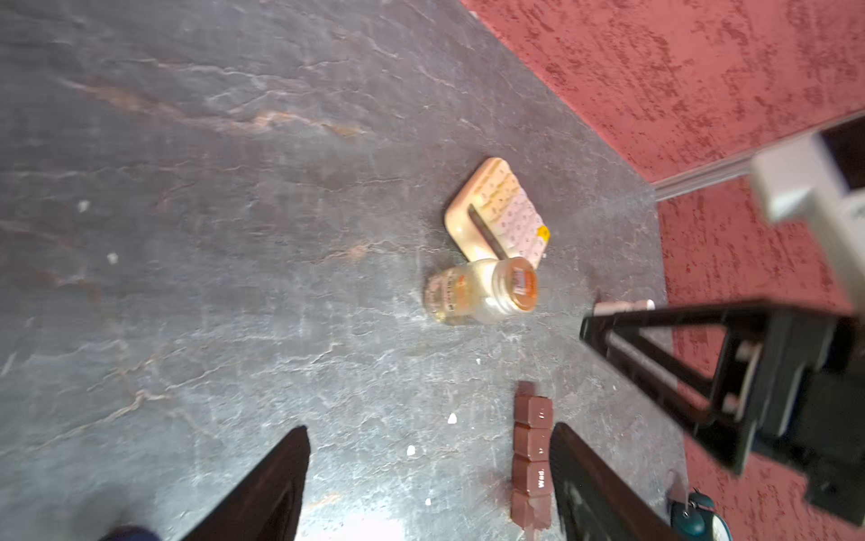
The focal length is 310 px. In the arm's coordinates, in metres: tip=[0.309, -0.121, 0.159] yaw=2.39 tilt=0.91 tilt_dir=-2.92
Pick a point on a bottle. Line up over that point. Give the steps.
Bottle: pixel (488, 290)
Going straight down, the gripper lands at: (300, 393)
Error right in the picture ≈ 0.108 m
Error up in the picture ≈ 0.068 m
Picture right, in the arm's axes = (cos(yaw), sin(yaw)) = (cos(2.39), sin(2.39)) = (-0.731, 0.683)
Picture up, in the arm's axes = (-sin(yaw), cos(yaw)) = (-0.683, -0.731)
Move = error right × picture right + error up × picture up = 0.108 × (-0.731, 0.683) + 0.068 × (-0.683, -0.731) = (-0.125, 0.024) m
Target = tip + move = (0.309, -0.121) + (-0.125, 0.024) = (0.184, -0.097) m
Length of the move = √((-0.125)² + 0.024²) = 0.127 m
Already lined up (within 0.02 m)? 0.127 ≥ 0.02, so no
